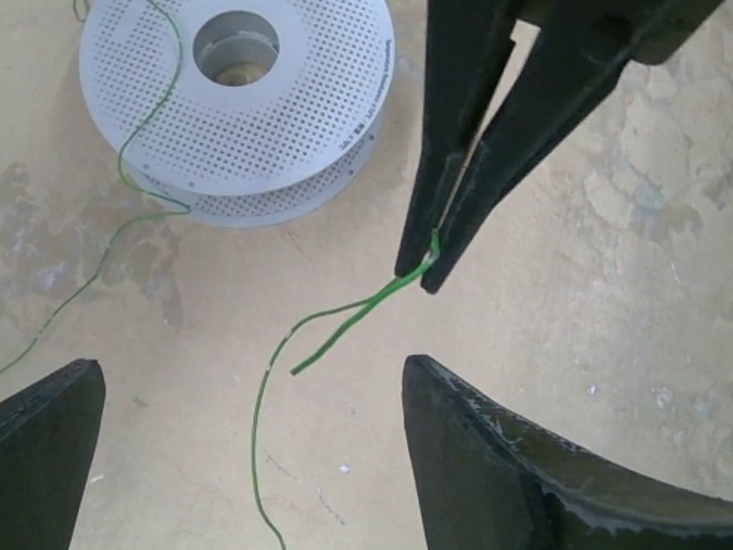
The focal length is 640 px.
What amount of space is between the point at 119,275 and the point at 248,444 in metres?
0.14

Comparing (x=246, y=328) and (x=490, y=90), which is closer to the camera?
(x=490, y=90)

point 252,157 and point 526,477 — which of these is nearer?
point 526,477

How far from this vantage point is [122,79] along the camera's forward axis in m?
0.38

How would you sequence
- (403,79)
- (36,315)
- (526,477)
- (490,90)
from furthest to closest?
(403,79) → (36,315) → (490,90) → (526,477)

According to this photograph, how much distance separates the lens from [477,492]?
0.10 m

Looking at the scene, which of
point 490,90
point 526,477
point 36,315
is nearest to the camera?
point 526,477

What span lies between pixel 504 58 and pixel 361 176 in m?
0.32

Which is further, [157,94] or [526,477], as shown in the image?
[157,94]

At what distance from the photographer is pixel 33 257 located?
41.6cm

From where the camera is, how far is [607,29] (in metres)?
0.12

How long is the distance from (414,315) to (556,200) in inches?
5.06

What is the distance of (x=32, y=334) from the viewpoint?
404 millimetres

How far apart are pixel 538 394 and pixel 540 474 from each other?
0.35 m

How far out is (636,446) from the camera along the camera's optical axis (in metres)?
0.42

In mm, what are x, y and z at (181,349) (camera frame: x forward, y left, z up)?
(412, 123, -49)

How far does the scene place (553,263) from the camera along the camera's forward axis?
1.470 feet

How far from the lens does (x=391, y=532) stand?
0.40 meters

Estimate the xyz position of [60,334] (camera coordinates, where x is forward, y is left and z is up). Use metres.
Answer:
(0.406, 0.205, -0.040)

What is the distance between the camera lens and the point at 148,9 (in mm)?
393

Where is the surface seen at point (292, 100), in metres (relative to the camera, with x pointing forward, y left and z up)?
(0.387, 0.046, 0.107)

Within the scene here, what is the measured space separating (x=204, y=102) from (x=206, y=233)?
0.303 feet

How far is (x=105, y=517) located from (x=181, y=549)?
0.169 ft
